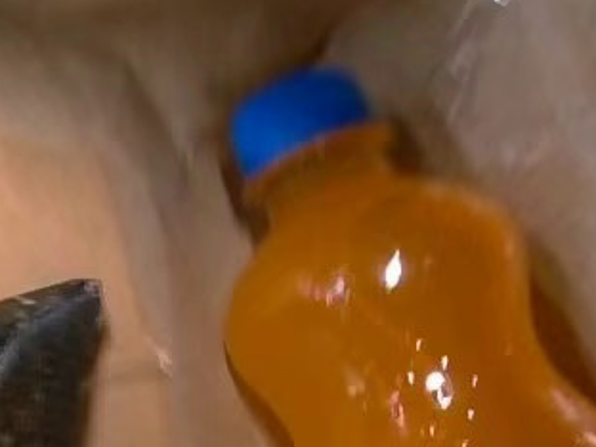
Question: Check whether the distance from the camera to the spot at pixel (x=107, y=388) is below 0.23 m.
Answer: yes

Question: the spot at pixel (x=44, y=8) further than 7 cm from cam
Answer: yes

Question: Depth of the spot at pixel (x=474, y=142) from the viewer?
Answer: 13.1 cm

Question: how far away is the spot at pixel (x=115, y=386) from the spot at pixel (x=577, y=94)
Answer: 8.7 cm

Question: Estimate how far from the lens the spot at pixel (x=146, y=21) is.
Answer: 12.4 cm

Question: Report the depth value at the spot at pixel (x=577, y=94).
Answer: 12.6 cm

